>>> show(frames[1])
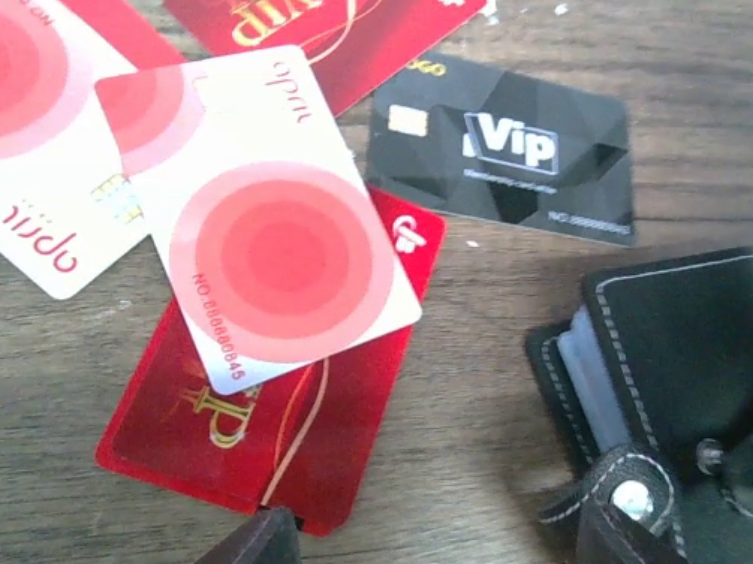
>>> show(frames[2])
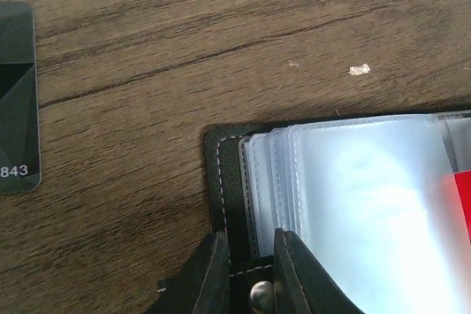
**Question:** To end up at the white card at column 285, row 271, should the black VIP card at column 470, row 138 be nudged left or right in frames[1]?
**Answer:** Left

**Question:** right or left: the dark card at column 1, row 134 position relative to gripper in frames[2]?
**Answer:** Left

